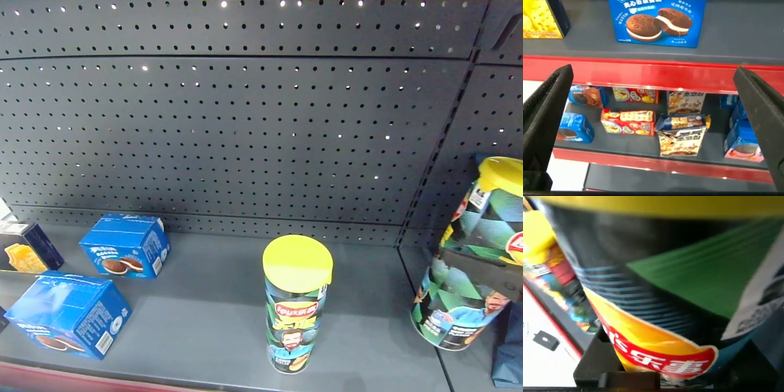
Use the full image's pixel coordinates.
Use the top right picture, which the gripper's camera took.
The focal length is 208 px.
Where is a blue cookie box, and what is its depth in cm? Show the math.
Pixel: (657, 6)
Opposite edges: (610, 7), (704, 7)
Apparent span = 704 − 610 = 94 px
Physical span ≈ 10.8 cm
Distance from the camera = focal length × physical span ÷ apparent span = 208 × 10.8 ÷ 94 = 23.9 cm
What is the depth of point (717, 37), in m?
0.28
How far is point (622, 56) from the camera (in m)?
0.28
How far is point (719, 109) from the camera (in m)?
0.65
